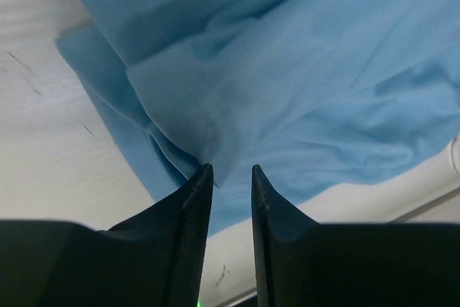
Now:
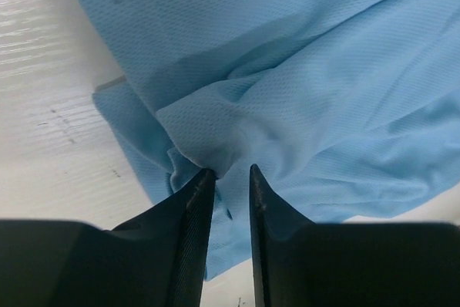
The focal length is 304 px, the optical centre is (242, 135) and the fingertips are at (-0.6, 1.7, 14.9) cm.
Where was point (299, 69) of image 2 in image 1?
[281, 23]
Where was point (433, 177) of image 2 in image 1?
[418, 143]
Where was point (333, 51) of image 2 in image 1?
[319, 2]
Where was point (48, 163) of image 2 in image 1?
[12, 115]
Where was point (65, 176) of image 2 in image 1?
[32, 130]
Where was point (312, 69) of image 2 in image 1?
[295, 24]
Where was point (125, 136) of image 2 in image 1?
[97, 89]
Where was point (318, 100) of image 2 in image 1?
[301, 59]
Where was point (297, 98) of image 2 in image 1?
[278, 56]
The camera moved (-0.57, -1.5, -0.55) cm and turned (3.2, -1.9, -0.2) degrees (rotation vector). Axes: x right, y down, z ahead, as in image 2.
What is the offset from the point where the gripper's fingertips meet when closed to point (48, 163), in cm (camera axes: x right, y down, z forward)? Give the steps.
Match in image 1: (12, 115)
Lens distortion: small
With the camera's turn undone = (12, 115) rotated by (-3.2, 1.9, 0.2) degrees = (28, 132)
Shift in y = 132 - 163 = -31 px
Pixels from centre = 132 - 135 = -3 px
Depth = (focal length * move down - pixels from centre * move ahead) / shift = (304 * (-1.5) - (-3) * (-0.55)) / (-31) = (-456 - 1.65) / (-31) = -457.65 / (-31) = 14.8 cm
Right of the camera ~ -9.6 cm
Down from the camera ~ 1.4 cm
From the fingertips = (right, down, depth) - fingertips = (-9.6, 1.4, 14.8) - (-0.6, 1.7, 14.9) = (-9.0, -0.3, -0.1) cm
Would closing now pinch that exact spot? no
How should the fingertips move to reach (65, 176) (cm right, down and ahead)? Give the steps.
Match in image 1: (32, 130)
Lens distortion: small
With the camera's turn undone = (32, 130) rotated by (-3.2, 1.9, 0.2) degrees = (46, 146)
Shift in y = 146 - 176 = -30 px
Pixels from centre = 146 - 135 = 11 px
Depth = (focal length * move down - pixels from centre * move ahead) / shift = (304 * (-1.5) - 11 * (-0.55)) / (-30) = (-456 - (-6.05)) / (-30) = -449.95 / (-30) = 15.0 cm
Right of the camera ~ -8.9 cm
Down from the camera ~ 2.0 cm
From the fingertips = (right, down, depth) - fingertips = (-8.9, 2.0, 15.0) - (-0.6, 1.7, 14.9) = (-8.3, 0.3, 0.1) cm
Would closing now pinch that exact spot? no
